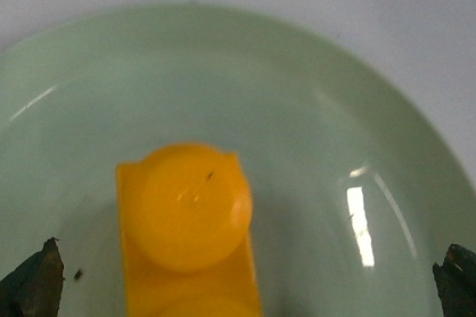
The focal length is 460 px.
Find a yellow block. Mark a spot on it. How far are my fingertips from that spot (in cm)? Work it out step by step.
Where the fingertips would meet: at (248, 273), depth ≈ 10.0 cm
Yellow block: at (194, 283), depth ≈ 9.0 cm
Forward = object depth − fingertip depth = 9.0 − 10.0 = -1.0 cm
Right of the fingertips ≈ -1.1 cm
Down from the fingertips ≈ 0.0 cm
Straight-line distance = √(forward² + right² + down²) = √((-1.0)² + (-1.1)² + 0.0²) = 1.5 cm
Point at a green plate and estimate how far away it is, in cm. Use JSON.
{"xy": [2, 121], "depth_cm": 14.1}
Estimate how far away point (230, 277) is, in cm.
9.3
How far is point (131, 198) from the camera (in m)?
0.090
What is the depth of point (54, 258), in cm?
9.8
